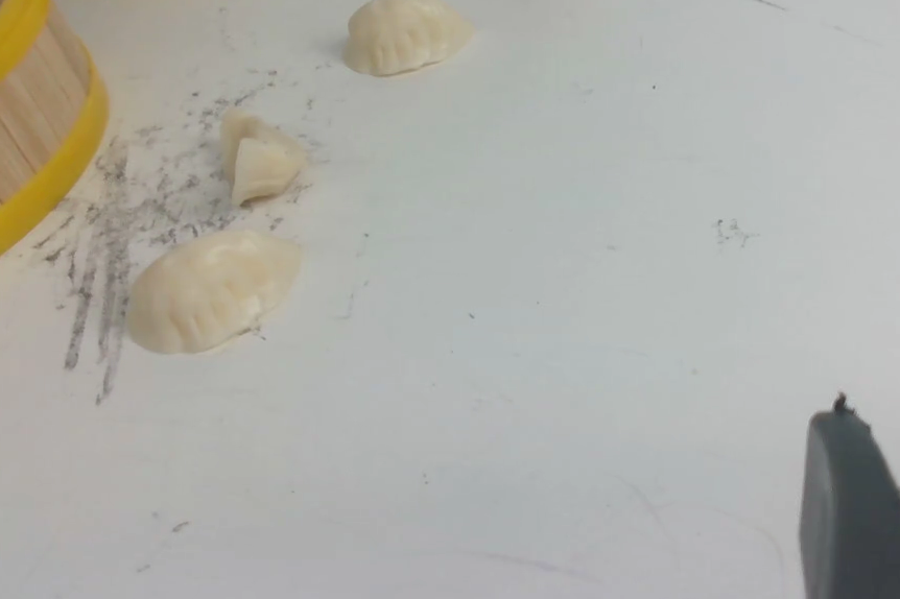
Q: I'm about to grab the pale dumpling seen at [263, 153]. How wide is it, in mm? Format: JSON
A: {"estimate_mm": 26}
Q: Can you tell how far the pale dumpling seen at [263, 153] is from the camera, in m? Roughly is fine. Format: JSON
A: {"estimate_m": 0.33}
